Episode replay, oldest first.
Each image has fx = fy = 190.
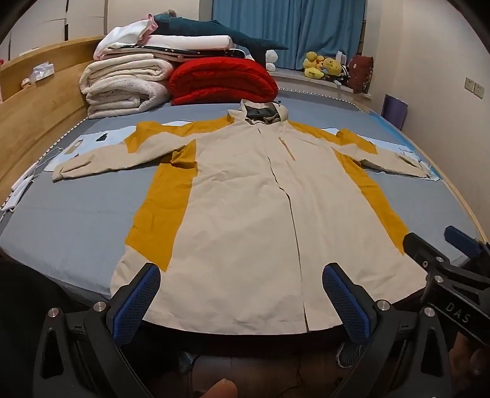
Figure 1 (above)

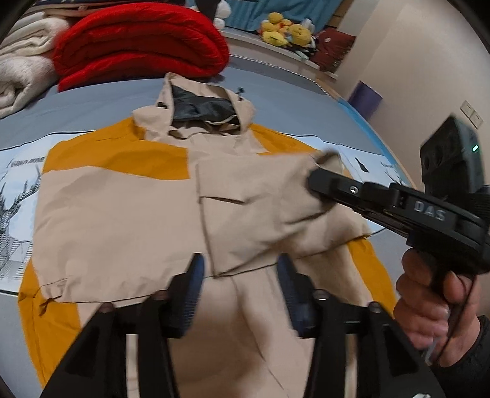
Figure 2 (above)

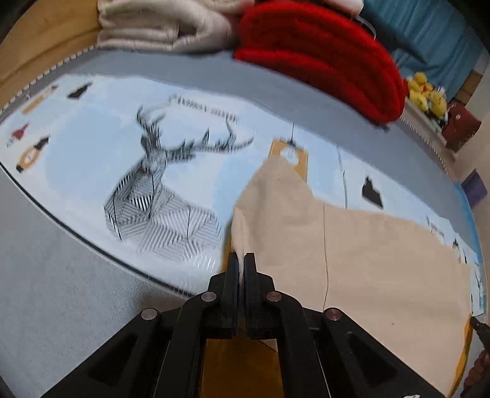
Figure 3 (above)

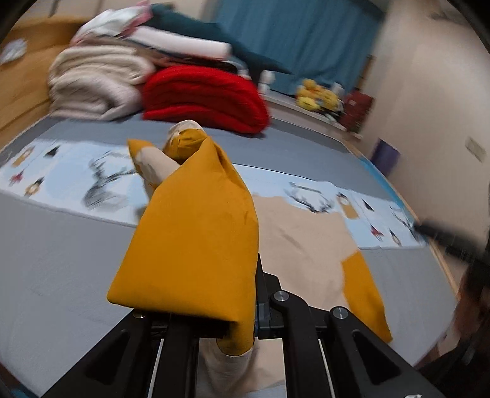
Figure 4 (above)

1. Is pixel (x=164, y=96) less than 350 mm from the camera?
No.
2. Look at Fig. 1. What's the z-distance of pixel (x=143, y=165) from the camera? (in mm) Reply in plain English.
480 mm.
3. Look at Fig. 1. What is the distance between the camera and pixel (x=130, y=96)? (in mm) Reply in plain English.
The camera is 797 mm from pixel (x=130, y=96).
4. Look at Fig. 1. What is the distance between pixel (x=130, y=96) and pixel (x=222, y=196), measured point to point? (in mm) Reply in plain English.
Close to 895 mm.
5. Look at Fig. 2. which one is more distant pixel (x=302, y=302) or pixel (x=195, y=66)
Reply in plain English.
Pixel (x=195, y=66), it's more distant.
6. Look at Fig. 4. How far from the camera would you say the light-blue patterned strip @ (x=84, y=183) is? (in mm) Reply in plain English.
I'd estimate 363 mm.
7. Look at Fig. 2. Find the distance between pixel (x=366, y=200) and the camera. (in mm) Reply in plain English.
It's 107 mm away.
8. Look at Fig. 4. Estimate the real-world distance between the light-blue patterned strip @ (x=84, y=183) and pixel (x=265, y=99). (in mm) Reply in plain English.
Approximately 1186 mm.
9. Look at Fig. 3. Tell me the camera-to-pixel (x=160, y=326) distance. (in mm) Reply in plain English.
60 mm.
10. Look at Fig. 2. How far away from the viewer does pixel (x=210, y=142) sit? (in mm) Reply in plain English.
339 mm.
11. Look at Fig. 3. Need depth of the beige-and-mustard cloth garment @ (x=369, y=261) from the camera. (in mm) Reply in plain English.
I'd estimate 193 mm.
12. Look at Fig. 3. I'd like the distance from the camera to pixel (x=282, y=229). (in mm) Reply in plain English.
It's about 178 mm away.
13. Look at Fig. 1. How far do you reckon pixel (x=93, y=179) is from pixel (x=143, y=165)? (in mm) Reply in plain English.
Best guess: 167 mm.
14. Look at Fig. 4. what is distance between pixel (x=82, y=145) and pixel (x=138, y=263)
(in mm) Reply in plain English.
Around 678 mm, point to point.
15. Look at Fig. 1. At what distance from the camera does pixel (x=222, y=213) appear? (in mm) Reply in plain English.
344 mm from the camera.
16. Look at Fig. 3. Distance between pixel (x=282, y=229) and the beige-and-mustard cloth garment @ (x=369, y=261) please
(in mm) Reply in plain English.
I get 127 mm.
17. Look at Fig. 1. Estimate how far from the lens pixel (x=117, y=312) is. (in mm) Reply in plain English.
Approximately 60 mm.
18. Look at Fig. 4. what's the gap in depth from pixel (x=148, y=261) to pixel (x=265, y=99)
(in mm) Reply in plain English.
1138 mm behind.
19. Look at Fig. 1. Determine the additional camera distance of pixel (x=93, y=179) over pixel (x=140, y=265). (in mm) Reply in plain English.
by 188 mm
